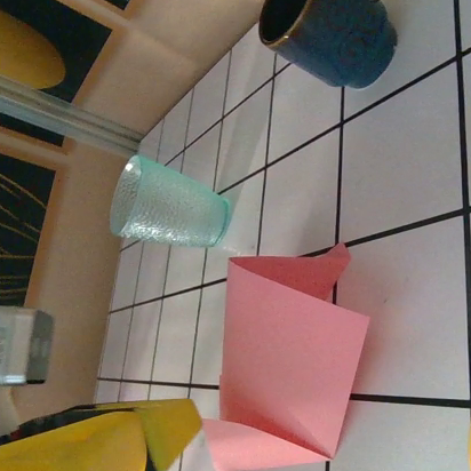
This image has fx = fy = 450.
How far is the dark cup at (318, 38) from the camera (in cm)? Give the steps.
Physical size ~ 9.3 cm
Endpoints: (260, 38), (396, 38)
Apparent size = 396 - 260 = 136 px
Distance from the camera = focal length * physical size / apparent size = 450 * 9.3 / 136 = 30.8 cm
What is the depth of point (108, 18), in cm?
56.8
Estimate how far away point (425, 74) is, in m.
0.29
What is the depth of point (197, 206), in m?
0.42
